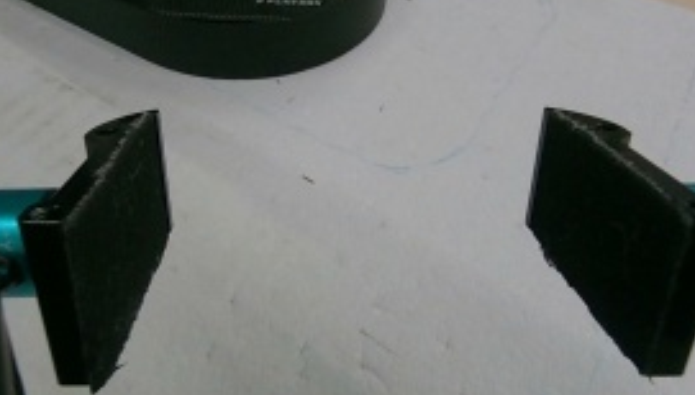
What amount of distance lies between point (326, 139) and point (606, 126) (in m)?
0.14

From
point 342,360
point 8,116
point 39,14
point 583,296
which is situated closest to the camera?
point 583,296

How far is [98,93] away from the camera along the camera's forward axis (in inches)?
9.39

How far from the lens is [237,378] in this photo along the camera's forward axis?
0.16 m

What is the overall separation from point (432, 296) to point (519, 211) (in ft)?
0.17

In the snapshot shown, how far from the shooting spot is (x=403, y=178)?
218 mm

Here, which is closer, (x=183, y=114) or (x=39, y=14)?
(x=183, y=114)

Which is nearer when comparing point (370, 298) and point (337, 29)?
point (370, 298)

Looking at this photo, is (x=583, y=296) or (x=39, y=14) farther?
(x=39, y=14)

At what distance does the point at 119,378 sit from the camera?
16.1 cm

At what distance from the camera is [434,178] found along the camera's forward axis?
0.22 metres

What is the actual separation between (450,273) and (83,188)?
0.14 m

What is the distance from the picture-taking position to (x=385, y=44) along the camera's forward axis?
274 millimetres

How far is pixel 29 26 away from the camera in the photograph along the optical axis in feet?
0.87

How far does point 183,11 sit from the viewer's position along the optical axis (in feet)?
0.86

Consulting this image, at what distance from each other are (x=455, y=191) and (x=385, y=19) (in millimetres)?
117

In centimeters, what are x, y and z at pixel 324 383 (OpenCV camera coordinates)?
(-0.7, 5.4, 16.5)

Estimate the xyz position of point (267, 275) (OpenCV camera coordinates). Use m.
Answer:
(-0.027, 0.026, 0.187)

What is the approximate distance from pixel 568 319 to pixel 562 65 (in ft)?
0.45

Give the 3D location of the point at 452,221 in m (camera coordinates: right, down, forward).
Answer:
(0.038, 0.009, 0.207)

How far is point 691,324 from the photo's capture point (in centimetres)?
8.3

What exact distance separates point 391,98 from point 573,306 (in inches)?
4.45

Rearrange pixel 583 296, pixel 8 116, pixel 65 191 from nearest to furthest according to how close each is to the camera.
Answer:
pixel 65 191 → pixel 583 296 → pixel 8 116
